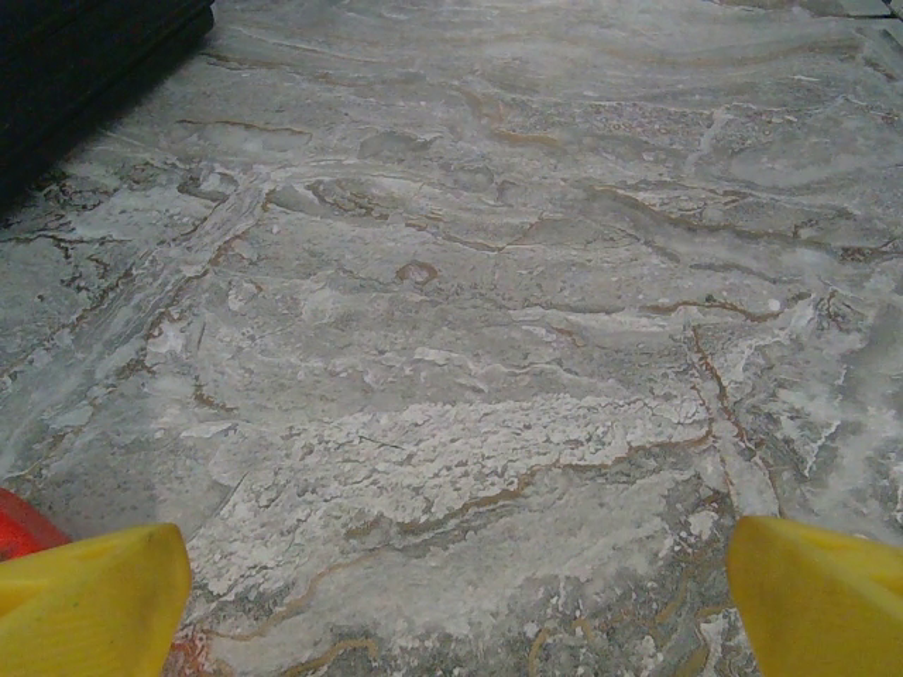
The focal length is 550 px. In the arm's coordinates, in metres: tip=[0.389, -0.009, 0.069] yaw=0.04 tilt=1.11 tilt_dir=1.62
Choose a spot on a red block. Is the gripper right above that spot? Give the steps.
Red block: pixel (26, 532)
Where the gripper would land: (463, 616)
Gap right in the image ≈ -0.097 m
Gap up in the image ≈ 0.013 m
Image right, in the arm's axes = (cos(yaw), sin(yaw)) = (cos(0.04), sin(0.04)) = (0.999, 0.040)
Image up, in the arm's axes = (-sin(yaw), cos(yaw)) = (-0.040, 0.999)
Move = gap right × image right + gap up × image up = -0.097 × (0.999, 0.040) + 0.013 × (-0.040, 0.999) = (-0.097, 0.009) m
New position = tip + move = (0.389, -0.009) + (-0.097, 0.009) = (0.292, 0.000) m
Length of the move = √((-0.097)² + 0.009²) = 0.097 m
Lined up (within 0.02 m)? 0.097 ≥ 0.02, so no
